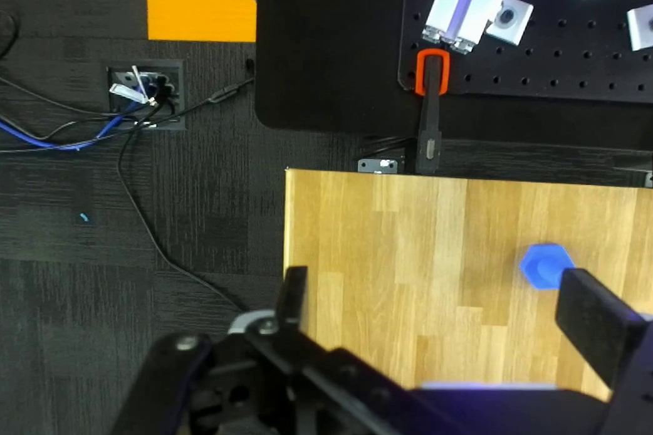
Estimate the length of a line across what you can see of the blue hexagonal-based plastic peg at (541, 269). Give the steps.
Real span: about 4.8 cm
Endpoints: (531, 285), (560, 245)
Span in the image = sqrt((560 - 531)^2 + (285 - 245)^2) = 49 px
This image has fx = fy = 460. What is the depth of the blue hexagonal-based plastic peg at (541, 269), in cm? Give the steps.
Distance = focal length * real span / span in the image = 460 * 4.8 / 49 = 45.1 cm
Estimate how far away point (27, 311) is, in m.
1.36
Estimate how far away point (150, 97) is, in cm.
123.7
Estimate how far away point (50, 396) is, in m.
1.39
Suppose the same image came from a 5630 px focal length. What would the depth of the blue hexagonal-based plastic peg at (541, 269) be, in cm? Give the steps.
Distance = focal length * real span / span in the image = 5630 * 4.8 / 49 = 551.5 cm
